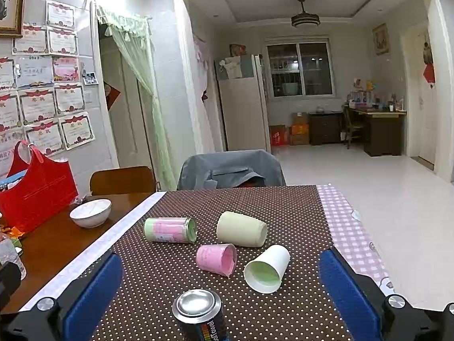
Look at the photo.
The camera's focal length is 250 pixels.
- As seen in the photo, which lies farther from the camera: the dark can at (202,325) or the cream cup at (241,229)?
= cream cup
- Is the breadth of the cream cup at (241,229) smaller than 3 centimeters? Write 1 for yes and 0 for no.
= 0
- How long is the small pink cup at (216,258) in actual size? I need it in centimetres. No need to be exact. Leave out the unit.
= 9
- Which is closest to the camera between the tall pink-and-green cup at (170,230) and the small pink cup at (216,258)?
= small pink cup
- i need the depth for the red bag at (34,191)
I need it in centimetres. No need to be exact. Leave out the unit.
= 84
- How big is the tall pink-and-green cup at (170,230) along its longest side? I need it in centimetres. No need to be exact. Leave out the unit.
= 14
